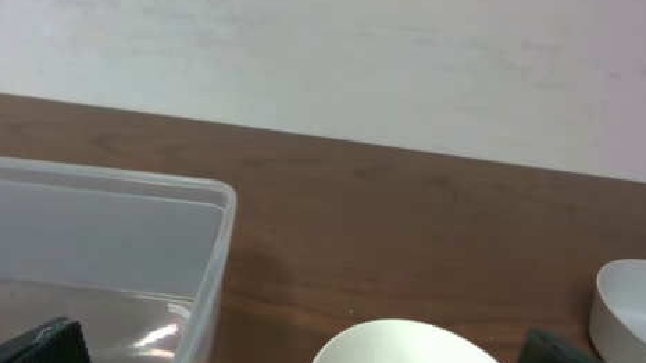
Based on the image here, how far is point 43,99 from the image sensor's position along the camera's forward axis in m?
0.621

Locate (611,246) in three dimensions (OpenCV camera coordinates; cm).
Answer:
(28.6, 6.5, 46.0)

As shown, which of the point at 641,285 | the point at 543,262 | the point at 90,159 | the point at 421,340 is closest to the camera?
the point at 421,340

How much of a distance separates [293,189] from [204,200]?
21.7 centimetres

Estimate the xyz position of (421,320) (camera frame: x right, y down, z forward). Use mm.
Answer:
(74, 105, 342)

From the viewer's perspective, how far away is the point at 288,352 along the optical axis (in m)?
0.301

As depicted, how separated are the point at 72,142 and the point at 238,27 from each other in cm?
24.3

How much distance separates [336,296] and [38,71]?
1.740ft

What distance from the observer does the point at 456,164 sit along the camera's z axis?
0.590 meters

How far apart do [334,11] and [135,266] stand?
0.364 meters

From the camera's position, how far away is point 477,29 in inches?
20.69

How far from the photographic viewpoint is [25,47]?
584 mm

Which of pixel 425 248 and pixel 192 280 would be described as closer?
pixel 192 280

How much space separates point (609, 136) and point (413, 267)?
35.0 centimetres

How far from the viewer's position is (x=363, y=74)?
1.829 feet

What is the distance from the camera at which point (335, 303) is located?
0.346 m

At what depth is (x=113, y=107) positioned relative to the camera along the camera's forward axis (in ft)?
2.016

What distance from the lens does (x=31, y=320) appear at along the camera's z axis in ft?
0.964

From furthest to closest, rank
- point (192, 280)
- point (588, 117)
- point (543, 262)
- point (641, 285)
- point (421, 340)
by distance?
point (588, 117)
point (543, 262)
point (641, 285)
point (192, 280)
point (421, 340)

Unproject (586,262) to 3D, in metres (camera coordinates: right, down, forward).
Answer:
(0.247, 0.076, 0.433)

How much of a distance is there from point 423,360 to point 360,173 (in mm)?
288

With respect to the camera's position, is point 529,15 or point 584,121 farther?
point 584,121

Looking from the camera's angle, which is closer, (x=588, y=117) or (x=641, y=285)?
(x=641, y=285)
